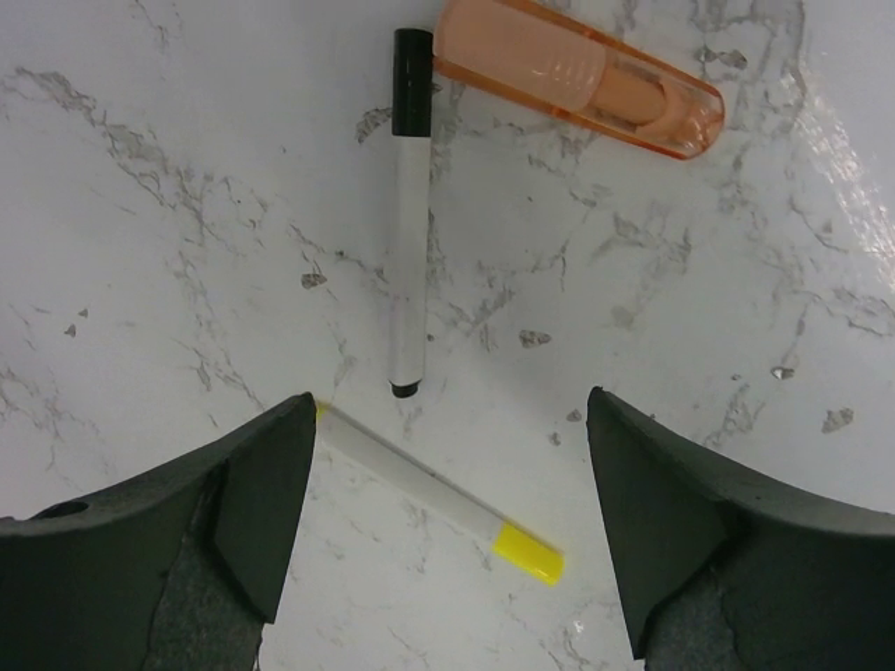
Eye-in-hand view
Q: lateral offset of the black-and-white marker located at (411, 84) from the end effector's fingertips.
Left: 1.1 centimeters
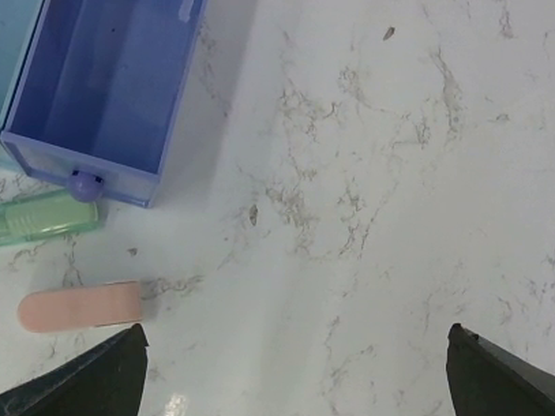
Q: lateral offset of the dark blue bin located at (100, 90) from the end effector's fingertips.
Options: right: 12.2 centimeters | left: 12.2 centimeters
left: 12.2 centimeters
